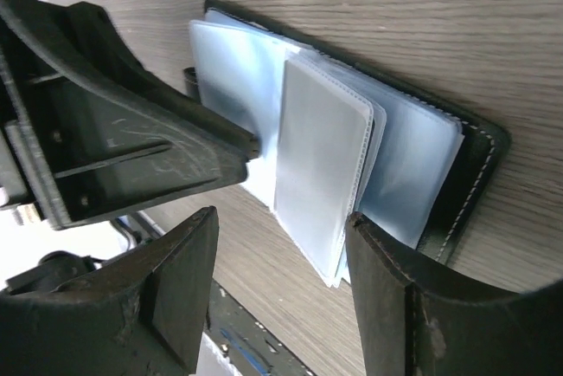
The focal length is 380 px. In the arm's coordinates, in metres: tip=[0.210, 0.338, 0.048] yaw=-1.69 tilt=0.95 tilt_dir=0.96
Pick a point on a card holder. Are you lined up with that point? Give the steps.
Card holder: pixel (487, 139)
Where the gripper would land if it went straight down: (319, 201)
Offset right in the picture ≈ 0.057 m
Offset up in the picture ≈ 0.043 m
Picture right, in the arm's axes = (cos(yaw), sin(yaw)) = (cos(-1.69), sin(-1.69)) = (-0.119, -0.993)
Picture up, in the arm's axes = (-sin(yaw), cos(yaw)) = (0.993, -0.119)
Move = offset right × picture right + offset up × picture up = 0.057 × (-0.119, -0.993) + 0.043 × (0.993, -0.119) = (0.036, -0.062) m
Target = tip + move = (0.210, 0.338) + (0.036, -0.062) = (0.246, 0.276) m
Distance to move = √(0.036² + (-0.062)²) = 0.072 m
Lined up (within 0.02 m)? 0.072 ≥ 0.02, so no
